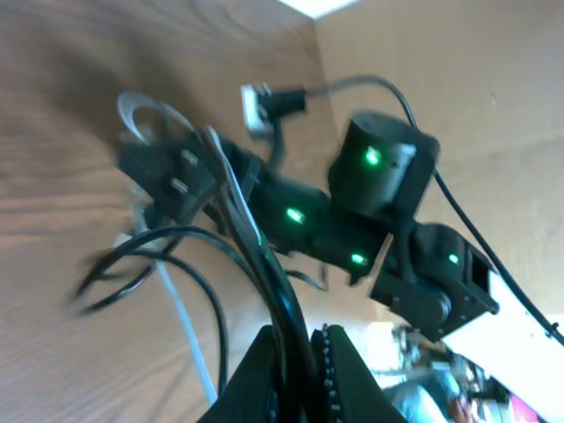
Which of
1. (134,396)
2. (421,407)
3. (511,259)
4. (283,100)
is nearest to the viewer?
(283,100)

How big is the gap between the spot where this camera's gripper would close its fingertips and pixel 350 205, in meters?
0.18

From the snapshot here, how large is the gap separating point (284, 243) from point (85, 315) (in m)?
0.21

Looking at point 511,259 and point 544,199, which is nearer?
point 544,199

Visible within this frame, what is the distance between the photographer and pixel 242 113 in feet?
2.06

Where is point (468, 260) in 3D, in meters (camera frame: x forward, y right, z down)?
(0.277, 0.139, 0.036)

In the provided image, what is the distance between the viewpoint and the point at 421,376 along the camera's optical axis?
1.88m

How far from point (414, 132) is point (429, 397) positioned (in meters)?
1.74

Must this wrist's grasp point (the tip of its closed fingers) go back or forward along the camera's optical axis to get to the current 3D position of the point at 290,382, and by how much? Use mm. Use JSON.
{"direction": "back", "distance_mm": 18}

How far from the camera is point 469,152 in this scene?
0.84 metres

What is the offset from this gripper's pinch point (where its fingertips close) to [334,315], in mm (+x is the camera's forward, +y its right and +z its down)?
(717, 108, 189)

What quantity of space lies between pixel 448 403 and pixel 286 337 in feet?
6.68

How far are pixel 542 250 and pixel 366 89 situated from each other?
547 mm

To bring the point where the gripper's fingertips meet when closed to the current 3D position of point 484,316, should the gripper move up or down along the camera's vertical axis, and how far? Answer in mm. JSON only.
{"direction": "down", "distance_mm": 41}

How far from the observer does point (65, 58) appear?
15.15 inches

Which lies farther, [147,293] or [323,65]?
[323,65]

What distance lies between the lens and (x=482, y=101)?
80.3 centimetres

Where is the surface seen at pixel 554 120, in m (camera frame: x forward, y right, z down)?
(0.751, 0.563, -0.189)

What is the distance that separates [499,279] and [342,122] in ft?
2.40

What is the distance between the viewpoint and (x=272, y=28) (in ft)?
2.47

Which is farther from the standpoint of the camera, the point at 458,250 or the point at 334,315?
the point at 334,315

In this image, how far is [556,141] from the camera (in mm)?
757

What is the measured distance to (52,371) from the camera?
33.5 centimetres

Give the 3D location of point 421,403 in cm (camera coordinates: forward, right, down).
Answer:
(161.6, 60.6, 83.6)

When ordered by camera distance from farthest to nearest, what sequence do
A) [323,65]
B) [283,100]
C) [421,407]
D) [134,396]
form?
[421,407], [323,65], [134,396], [283,100]

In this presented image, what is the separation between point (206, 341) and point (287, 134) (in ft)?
1.38

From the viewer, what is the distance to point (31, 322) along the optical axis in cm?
32.7
